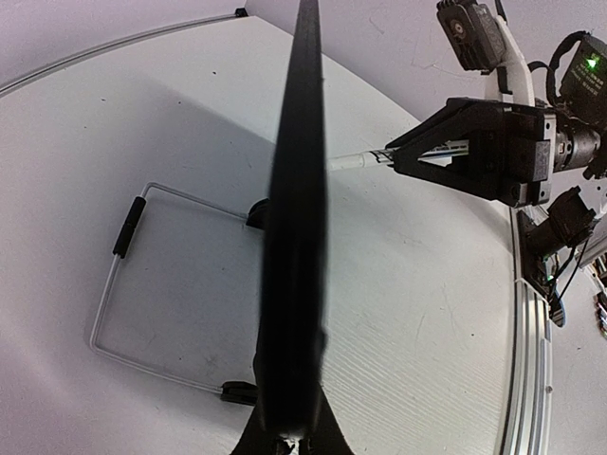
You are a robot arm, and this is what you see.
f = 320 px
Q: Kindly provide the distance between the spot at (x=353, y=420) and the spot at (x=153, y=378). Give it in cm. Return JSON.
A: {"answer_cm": 15.7}
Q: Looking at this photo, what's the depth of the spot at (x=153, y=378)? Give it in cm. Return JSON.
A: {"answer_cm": 18.8}
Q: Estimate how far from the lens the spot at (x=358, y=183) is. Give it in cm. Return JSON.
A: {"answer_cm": 40.0}
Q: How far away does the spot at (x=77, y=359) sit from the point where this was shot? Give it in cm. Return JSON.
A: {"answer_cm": 17.2}
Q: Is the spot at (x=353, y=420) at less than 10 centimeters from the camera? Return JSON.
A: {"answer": false}
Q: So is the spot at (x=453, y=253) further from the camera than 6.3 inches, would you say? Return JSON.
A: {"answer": true}
